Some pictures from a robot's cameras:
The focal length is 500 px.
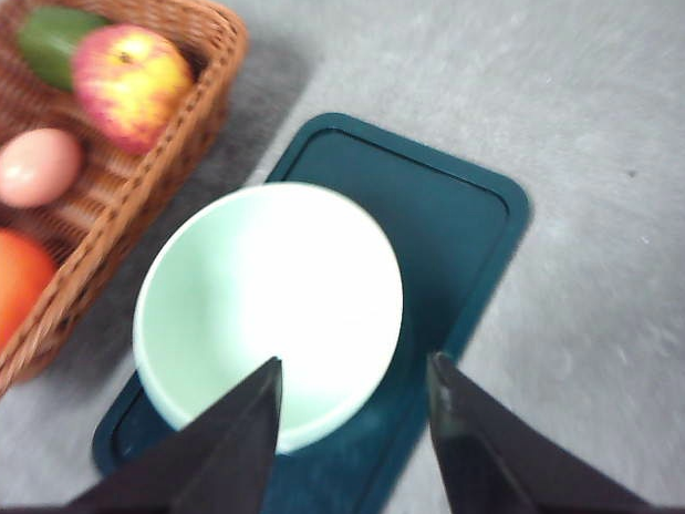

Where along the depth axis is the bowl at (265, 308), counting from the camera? 0.29 m
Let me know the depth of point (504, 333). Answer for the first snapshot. 0.28 m
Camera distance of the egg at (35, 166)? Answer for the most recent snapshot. 0.32 m
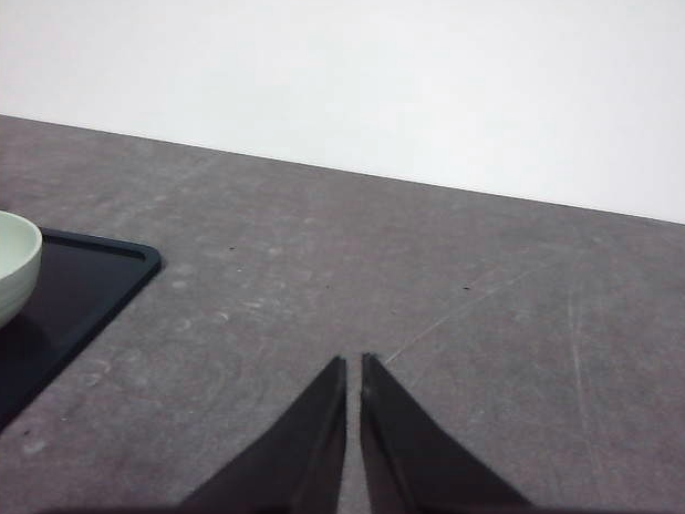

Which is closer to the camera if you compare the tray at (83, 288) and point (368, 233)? the tray at (83, 288)
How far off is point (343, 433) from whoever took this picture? 0.11 m
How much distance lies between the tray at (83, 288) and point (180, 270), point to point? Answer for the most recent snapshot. 0.08 m
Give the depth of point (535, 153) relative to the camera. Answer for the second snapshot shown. 0.69 m
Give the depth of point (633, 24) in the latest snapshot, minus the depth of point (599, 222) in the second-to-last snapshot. 0.31 m
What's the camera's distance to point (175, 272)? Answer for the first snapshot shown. 0.27 m
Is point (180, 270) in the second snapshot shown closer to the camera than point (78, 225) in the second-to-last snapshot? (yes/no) no
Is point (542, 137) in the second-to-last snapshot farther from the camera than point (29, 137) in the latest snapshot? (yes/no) no
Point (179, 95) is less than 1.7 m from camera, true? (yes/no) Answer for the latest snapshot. yes
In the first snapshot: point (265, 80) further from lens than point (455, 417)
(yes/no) yes
